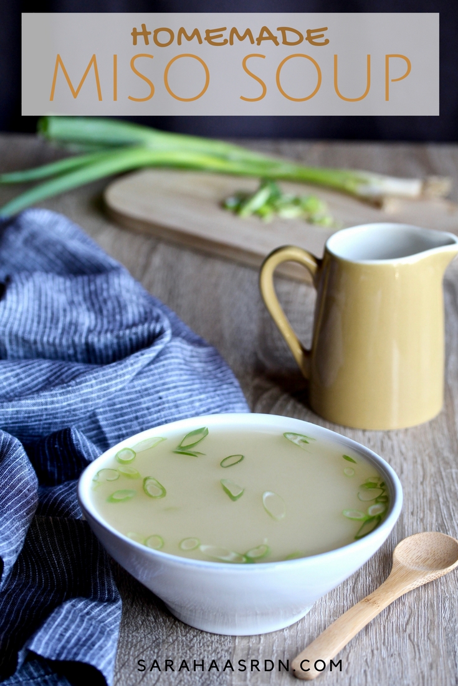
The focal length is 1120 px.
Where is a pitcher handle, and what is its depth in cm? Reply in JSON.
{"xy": [275, 303], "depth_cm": 71.3}
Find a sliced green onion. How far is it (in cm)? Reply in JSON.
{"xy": [222, 553], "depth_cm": 48.3}
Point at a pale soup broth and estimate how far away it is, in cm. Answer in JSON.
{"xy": [240, 495], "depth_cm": 51.8}
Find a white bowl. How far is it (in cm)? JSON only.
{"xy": [240, 584], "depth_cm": 46.7}
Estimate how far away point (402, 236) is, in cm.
70.0
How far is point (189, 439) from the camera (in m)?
0.557
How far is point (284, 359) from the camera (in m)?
0.785
